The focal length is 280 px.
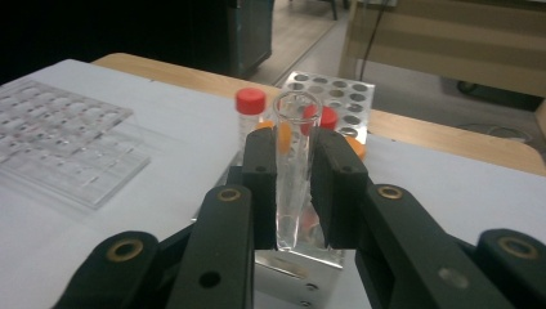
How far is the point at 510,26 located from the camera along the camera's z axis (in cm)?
115.3

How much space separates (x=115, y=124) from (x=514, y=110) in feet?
7.66

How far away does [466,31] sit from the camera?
121.7 centimetres

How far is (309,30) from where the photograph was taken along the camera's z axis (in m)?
2.89

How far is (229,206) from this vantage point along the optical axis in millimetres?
69

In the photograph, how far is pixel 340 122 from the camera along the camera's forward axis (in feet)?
0.90

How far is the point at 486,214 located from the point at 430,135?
0.16 meters

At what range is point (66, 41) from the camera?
0.97 m

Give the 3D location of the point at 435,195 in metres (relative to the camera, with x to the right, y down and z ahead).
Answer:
(0.182, 0.045, 0.310)

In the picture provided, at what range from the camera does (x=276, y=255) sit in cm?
17.9

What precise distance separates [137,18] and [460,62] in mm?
1465

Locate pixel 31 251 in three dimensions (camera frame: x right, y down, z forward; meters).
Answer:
(-0.210, 0.085, 0.243)

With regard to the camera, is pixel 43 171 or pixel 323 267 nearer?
pixel 323 267

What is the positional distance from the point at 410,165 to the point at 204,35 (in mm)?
1353

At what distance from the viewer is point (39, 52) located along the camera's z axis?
90.9 cm

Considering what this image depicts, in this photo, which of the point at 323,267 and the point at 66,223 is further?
the point at 66,223

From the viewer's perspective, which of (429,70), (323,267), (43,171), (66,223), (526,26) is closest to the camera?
(323,267)
